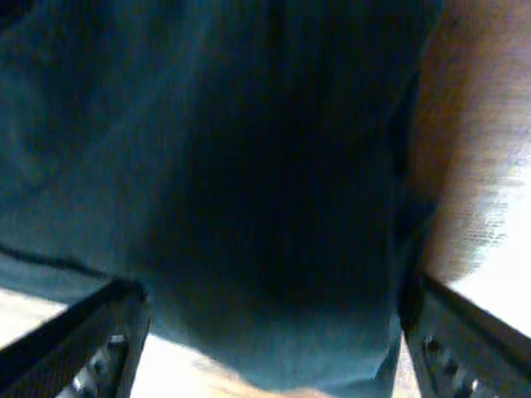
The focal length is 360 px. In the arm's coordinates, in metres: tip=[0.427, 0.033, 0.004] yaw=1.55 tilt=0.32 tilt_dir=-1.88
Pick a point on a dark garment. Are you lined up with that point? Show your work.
Dark garment: at (160, 148)
Spot straight below the gripper: (273, 329)
Gap right in the picture ≈ -0.034 m
Gap up in the picture ≈ 0.045 m
Picture right, in the arm's axes = (cos(yaw), sin(yaw)) = (cos(1.55), sin(1.55)) = (0.021, 1.000)
Picture up, in the arm's axes = (-sin(yaw), cos(yaw)) = (-1.000, 0.021)
Move = gap right × picture right + gap up × picture up = -0.034 × (0.021, 1.000) + 0.045 × (-1.000, 0.021) = (-0.046, -0.033) m
Goal = tip + move = (0.427, 0.033) + (-0.046, -0.033) = (0.381, 0.000) m
Length of the move = √((-0.046)² + (-0.033)²) = 0.057 m
Lined up (within 0.02 m)? 0.057 ≥ 0.02, so no
